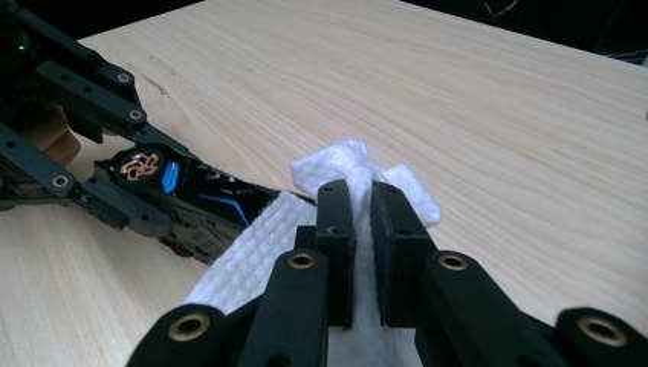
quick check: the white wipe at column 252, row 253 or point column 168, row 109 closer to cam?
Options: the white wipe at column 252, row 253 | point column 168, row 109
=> the white wipe at column 252, row 253
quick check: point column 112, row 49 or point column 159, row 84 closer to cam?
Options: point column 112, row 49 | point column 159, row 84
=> point column 159, row 84
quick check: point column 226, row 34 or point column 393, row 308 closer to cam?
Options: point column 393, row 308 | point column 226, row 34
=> point column 393, row 308
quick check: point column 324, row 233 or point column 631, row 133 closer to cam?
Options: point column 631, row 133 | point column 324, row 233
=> point column 324, row 233
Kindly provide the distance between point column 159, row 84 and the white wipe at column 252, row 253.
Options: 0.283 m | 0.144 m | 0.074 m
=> 0.283 m
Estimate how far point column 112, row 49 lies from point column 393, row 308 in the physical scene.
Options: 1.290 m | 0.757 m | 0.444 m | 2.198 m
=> 0.444 m
